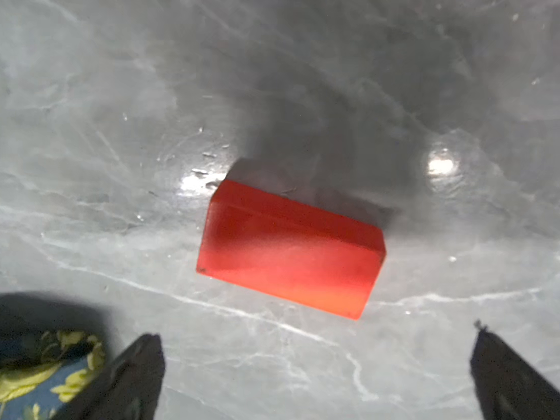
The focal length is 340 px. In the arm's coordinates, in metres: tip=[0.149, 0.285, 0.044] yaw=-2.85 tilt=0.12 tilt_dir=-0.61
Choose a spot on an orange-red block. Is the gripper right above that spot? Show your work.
Orange-red block: at (285, 249)
Going straight down, the gripper lands at: (312, 294)
Offset right in the image: about -0.010 m
Offset up in the image: about 0.016 m
Image right, in the arm's axes = (cos(yaw), sin(yaw)) = (cos(-2.85), sin(-2.85)) = (-0.958, -0.287)
Image up, in the arm's axes = (-sin(yaw), cos(yaw)) = (0.287, -0.958)
Move = offset right * image right + offset up * image up = -0.010 * (-0.958, -0.287) + 0.016 * (0.287, -0.958) = (0.014, -0.012) m
New position = tip + move = (0.149, 0.285) + (0.014, -0.012) = (0.163, 0.273) m
Distance to move = sqrt(0.014^2 + (-0.012)^2) = 0.018 m
Lined up (within 0.02 m)? 0.018 < 0.02, so yes
